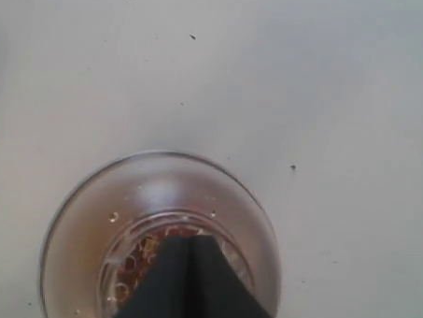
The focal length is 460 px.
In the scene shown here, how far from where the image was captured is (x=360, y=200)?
33.0 cm

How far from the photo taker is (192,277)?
0.317 ft

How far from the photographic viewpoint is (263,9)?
336 millimetres

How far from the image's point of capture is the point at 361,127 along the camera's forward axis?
337 millimetres

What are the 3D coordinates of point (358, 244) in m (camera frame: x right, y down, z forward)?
(0.099, 0.058, 0.326)

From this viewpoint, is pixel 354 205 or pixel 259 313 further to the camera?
pixel 354 205

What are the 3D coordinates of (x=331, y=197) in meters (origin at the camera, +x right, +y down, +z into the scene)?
(0.083, 0.027, 0.327)

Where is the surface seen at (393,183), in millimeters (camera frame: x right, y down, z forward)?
(127, 17, 335)

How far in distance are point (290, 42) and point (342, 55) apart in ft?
0.13

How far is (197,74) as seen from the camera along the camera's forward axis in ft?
1.05

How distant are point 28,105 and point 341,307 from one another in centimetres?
24.8

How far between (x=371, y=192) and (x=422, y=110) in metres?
0.07

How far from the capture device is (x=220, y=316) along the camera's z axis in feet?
0.26

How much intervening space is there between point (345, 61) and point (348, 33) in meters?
0.02

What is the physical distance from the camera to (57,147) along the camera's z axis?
0.30 meters

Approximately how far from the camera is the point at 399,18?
354 mm

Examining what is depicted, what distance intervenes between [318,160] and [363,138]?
3.7 cm

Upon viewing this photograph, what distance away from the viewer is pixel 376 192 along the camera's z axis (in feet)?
1.09

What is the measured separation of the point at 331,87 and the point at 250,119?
0.07m

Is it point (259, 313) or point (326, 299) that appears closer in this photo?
point (259, 313)
